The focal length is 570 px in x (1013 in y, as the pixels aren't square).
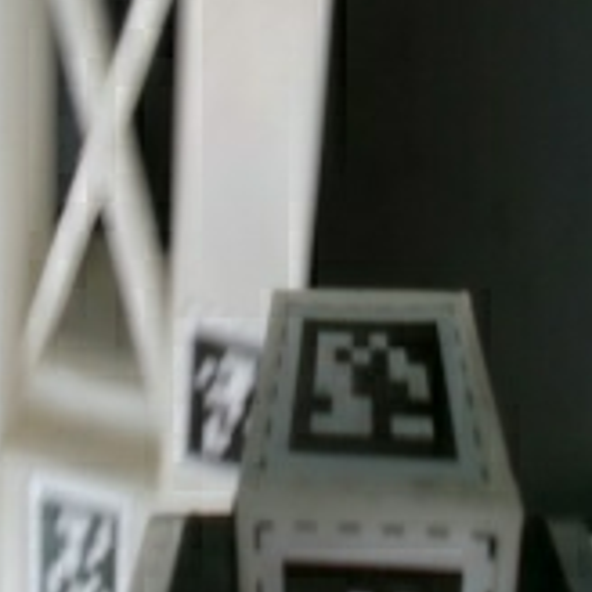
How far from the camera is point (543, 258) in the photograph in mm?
231

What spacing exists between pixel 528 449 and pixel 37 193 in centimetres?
20.3

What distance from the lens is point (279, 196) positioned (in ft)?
0.418

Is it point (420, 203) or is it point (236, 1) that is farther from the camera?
point (420, 203)

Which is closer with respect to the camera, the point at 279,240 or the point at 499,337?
the point at 279,240

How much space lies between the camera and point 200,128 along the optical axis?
0.415 feet

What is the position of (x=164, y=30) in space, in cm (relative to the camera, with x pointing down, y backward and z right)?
(-5.7, -21.8, -5.0)

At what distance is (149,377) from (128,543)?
2.3 cm

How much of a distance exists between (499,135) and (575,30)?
3.5 centimetres

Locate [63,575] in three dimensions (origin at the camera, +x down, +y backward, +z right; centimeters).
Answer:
(3.8, -14.3, -5.6)

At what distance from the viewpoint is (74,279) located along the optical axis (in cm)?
14.8

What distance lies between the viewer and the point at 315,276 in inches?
9.41

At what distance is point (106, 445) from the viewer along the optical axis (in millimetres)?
143

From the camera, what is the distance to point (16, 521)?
14.1 centimetres

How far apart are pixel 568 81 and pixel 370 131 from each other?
0.255 ft

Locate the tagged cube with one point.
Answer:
[366,453]

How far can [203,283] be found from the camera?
0.421 feet
